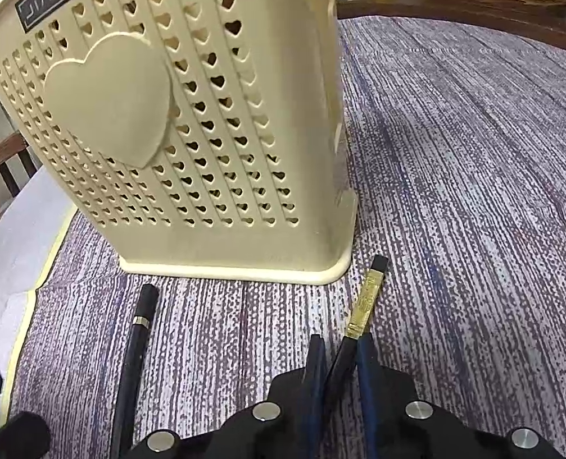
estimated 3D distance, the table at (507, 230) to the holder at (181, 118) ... 147 mm
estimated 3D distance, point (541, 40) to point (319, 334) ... 602 mm
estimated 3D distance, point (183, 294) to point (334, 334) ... 77 mm
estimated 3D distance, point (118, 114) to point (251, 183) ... 51 mm
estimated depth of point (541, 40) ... 391 mm
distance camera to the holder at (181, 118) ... 97 mm
